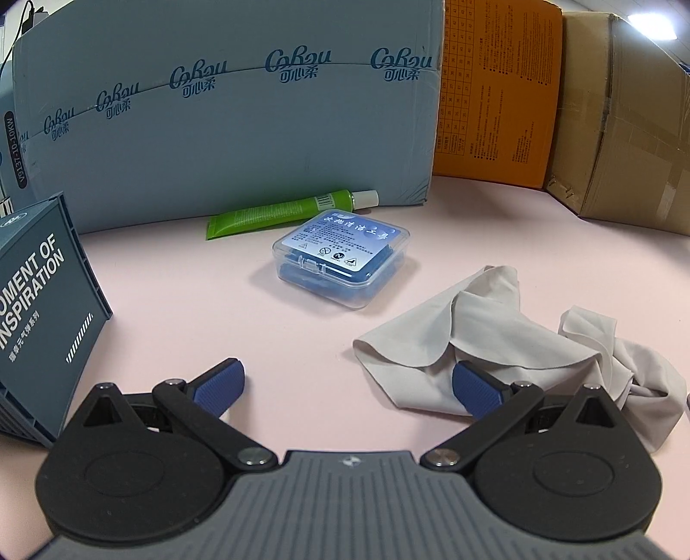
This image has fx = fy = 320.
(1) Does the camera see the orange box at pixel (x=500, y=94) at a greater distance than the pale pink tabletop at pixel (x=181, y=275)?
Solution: Yes
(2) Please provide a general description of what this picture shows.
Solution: The picture shows a black gripper with two blue-tipped fingers in front of a crumpled grey cloth, a clear plastic case with blue contents, a green tube and several boxes.
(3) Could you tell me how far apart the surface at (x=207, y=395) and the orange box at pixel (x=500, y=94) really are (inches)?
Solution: 17.2 in
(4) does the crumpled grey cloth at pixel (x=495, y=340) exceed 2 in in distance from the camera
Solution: Yes
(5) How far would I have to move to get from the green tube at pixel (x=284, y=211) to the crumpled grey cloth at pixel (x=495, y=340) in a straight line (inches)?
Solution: 8.0 in
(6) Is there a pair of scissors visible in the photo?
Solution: No, there is no pair of scissors visible.
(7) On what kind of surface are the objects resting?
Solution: The objects are resting on a pale pink, flat surface.
